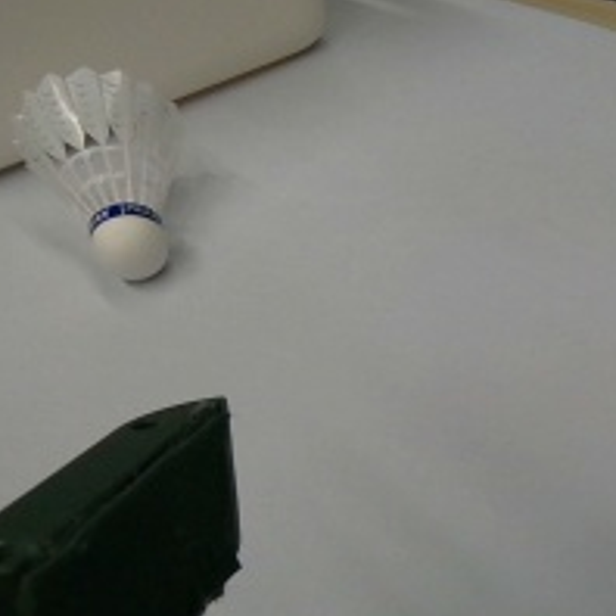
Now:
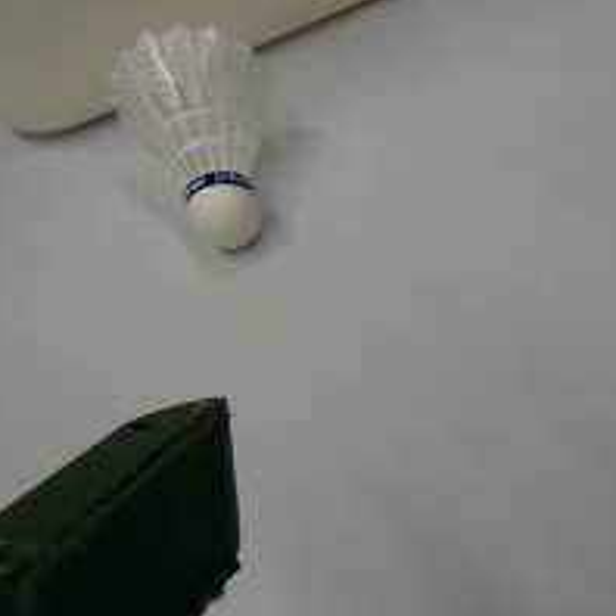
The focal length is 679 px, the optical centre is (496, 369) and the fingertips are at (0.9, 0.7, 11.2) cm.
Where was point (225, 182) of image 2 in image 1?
[130, 213]
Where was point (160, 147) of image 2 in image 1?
[64, 185]
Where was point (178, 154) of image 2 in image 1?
[83, 189]
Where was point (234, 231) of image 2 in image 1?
[141, 262]
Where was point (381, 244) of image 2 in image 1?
[291, 270]
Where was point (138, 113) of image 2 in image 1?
[41, 152]
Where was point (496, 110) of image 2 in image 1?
[406, 149]
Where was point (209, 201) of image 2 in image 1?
[113, 232]
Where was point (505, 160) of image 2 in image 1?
[416, 192]
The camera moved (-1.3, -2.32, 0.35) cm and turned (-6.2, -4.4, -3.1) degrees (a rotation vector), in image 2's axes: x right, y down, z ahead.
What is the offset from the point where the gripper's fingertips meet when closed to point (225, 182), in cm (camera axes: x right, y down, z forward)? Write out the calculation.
Same point in image 1: (130, 213)
Lens distortion: small
With the camera's turn undone = (130, 213) rotated by (6.2, 4.4, 3.1) degrees = (195, 122)
Parallax in y = 122 - 182 = -60 px
Pixels from centre = 122 - 369 = -247 px
Depth = (focal length × move down - pixels from centre × move ahead) / parallax = (679 × (-2.32) - (-247) × 0.35) / (-60) = (-1575.28 - (-86.45)) / (-60) = -1488.83 / (-60) = 24.8 cm
Right of the camera = (x - centre x) × depth / focal length = (225 - 496) × 24.8 / 679 = -9.9 cm
Down from the camera = (y - centre y) × depth / focal length = (182 - 369) × 24.8 / 679 = -6.8 cm
From the fingertips = (right, down, depth) - fingertips = (-9.9, -6.8, 24.8) - (0.9, 0.7, 11.2) = (-10.8, -7.5, 13.6) cm
Is that point where the fingertips would close? no
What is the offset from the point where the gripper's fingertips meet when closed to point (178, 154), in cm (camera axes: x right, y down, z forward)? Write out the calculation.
Same point in image 1: (83, 189)
Lens distortion: small
With the camera's turn undone = (83, 189) rotated by (6.2, 4.4, 3.1) degrees = (150, 96)
Parallax in y = 96 - 154 = -58 px
Pixels from centre = 96 - 369 = -273 px
Depth = (focal length × move down - pixels from centre × move ahead) / parallax = (679 × (-2.32) - (-273) × 0.35) / (-58) = (-1575.28 - (-95.55)) / (-58) = -1479.73 / (-58) = 25.5 cm
Right of the camera = (x - centre x) × depth / focal length = (178 - 496) × 25.5 / 679 = -11.9 cm
Down from the camera = (y - centre y) × depth / focal length = (154 - 369) × 25.5 / 679 = -8.1 cm
From the fingertips = (right, down, depth) - fingertips = (-11.9, -8.1, 25.5) - (0.9, 0.7, 11.2) = (-12.8, -8.8, 14.3) cm
Is that point where the fingertips would close? no
